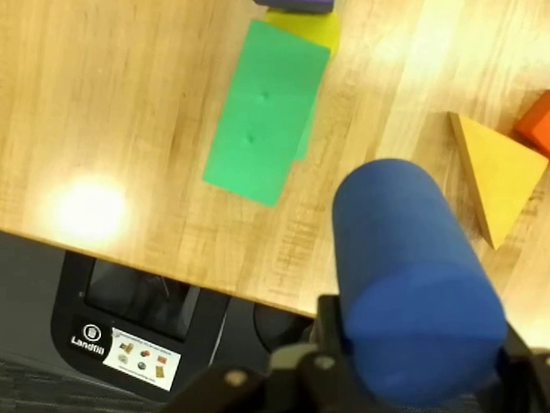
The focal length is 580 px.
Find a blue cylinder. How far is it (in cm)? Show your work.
Position in the image: (412, 280)
Edge pixels: (340, 302), (478, 259)
Apparent span = √((478 − 340)² + (302 − 259)²) = 145 px
Physical span ≈ 3.6 cm
Depth = focal length × physical span / apparent span = 580 × 3.6 / 145 = 14.4 cm
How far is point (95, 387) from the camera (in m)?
1.685
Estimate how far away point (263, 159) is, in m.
0.269
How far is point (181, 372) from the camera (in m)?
1.049
